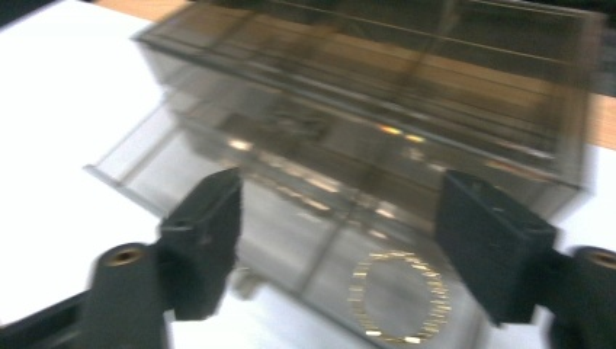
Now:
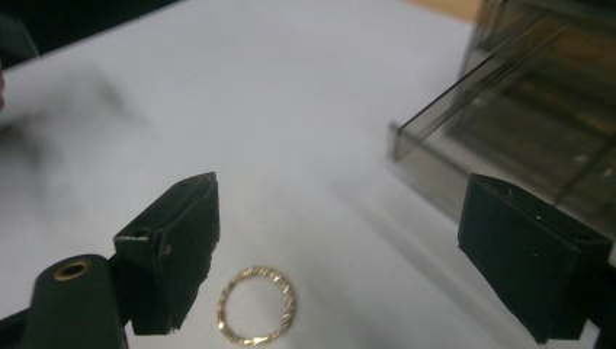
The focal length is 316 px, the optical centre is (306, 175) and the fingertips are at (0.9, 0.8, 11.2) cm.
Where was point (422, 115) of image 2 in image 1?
[113, 155]
